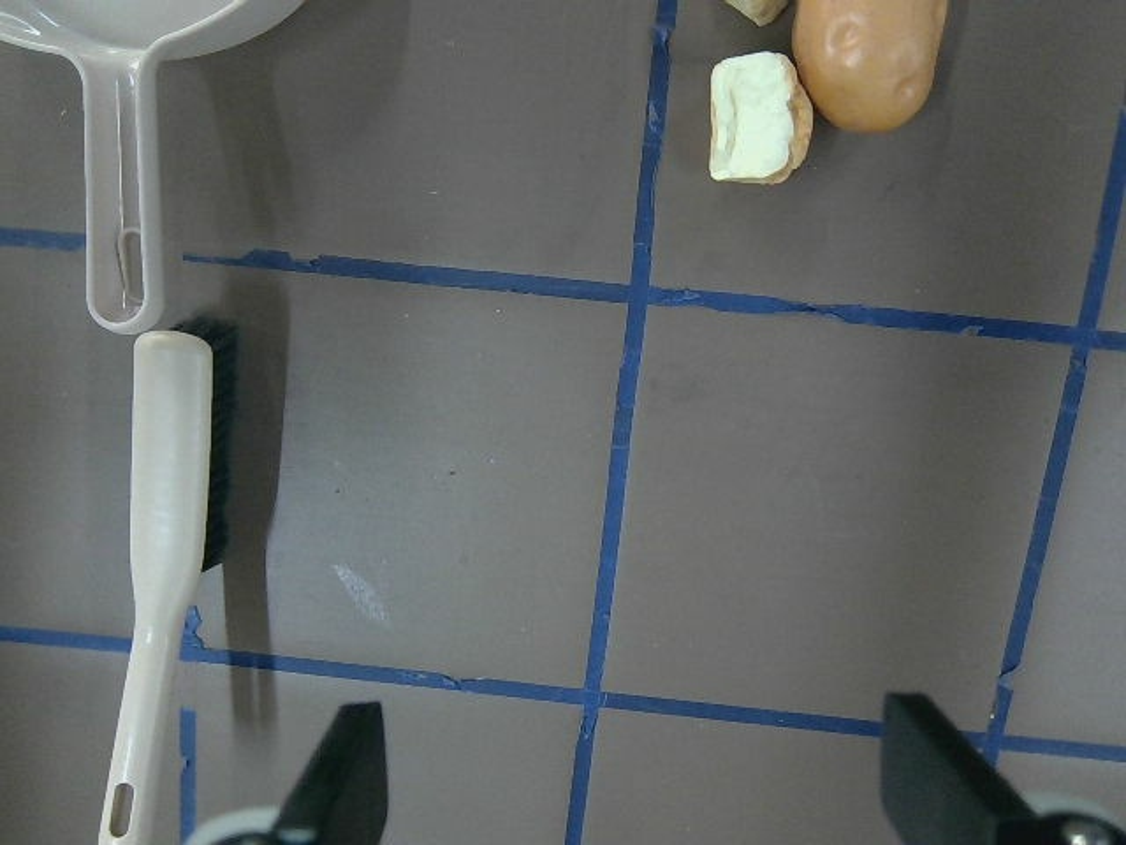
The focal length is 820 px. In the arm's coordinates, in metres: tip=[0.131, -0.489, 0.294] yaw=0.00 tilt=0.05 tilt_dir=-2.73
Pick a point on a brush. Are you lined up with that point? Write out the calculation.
Brush: pixel (182, 365)
Where the gripper would land: (615, 455)
Gap right in the picture ≈ -0.212 m
Gap up in the picture ≈ 0.057 m
Picture right, in the arm's axes = (cos(yaw), sin(yaw)) = (cos(0.00), sin(0.00)) = (1.000, 0.000)
Picture up, in the arm's axes = (-sin(yaw), cos(yaw)) = (0.000, 1.000)
Move = gap right × picture right + gap up × picture up = -0.212 × (1.000, 0.000) + 0.057 × (0.000, 1.000) = (-0.212, 0.057) m
Target = tip + move = (0.131, -0.489) + (-0.212, 0.057) = (-0.081, -0.432) m
Length of the move = √((-0.212)² + 0.057²) = 0.220 m
Lined up (within 0.02 m)? 0.220 ≥ 0.02, so no
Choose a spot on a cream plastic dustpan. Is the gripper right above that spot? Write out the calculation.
Cream plastic dustpan: pixel (118, 176)
Where the gripper would land: (615, 455)
Gap right in the picture ≈ -0.221 m
Gap up in the picture ≈ 0.143 m
Picture right, in the arm's axes = (cos(yaw), sin(yaw)) = (cos(0.00), sin(0.00)) = (1.000, 0.000)
Picture up, in the arm's axes = (-sin(yaw), cos(yaw)) = (0.000, 1.000)
Move = gap right × picture right + gap up × picture up = -0.221 × (1.000, 0.000) + 0.143 × (0.000, 1.000) = (-0.221, 0.143) m
Target = tip + move = (0.131, -0.489) + (-0.221, 0.143) = (-0.090, -0.346) m
Length of the move = √((-0.221)² + 0.143²) = 0.263 m
Lined up (within 0.02 m)? 0.263 ≥ 0.02, so no
